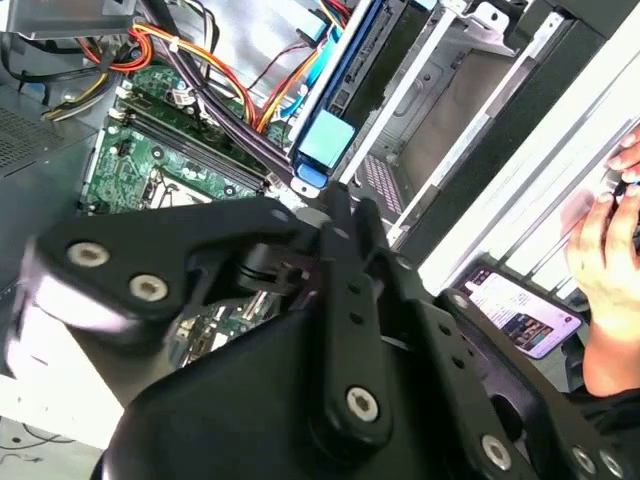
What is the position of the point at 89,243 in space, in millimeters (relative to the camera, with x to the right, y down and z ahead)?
(-42, 1, 72)

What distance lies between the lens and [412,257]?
0.233 meters

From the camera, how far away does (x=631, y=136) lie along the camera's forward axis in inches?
14.28

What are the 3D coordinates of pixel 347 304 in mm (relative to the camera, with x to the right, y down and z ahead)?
(6, 15, 86)

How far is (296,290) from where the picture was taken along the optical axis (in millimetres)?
113

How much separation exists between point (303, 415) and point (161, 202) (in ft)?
1.189

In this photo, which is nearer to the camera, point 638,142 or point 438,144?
point 438,144

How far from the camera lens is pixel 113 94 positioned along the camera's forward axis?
353 millimetres

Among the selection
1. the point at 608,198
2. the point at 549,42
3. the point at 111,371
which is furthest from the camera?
the point at 608,198

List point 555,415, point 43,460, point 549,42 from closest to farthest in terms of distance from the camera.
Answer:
point 555,415, point 549,42, point 43,460

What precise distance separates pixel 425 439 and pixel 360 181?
21.5cm

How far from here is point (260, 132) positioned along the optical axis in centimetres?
29.5

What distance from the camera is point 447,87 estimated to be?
0.335 meters

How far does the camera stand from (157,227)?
85 mm

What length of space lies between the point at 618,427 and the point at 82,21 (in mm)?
752

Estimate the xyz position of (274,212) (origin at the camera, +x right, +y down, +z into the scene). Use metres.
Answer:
(-0.013, -0.007, 0.113)

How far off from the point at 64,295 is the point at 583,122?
0.429 meters

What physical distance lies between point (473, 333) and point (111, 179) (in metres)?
0.378

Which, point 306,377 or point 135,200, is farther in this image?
point 135,200

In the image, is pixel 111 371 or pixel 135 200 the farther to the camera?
pixel 135 200

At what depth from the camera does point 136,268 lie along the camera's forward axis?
72 mm

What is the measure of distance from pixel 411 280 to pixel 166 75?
0.309m

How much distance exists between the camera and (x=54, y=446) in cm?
176.6
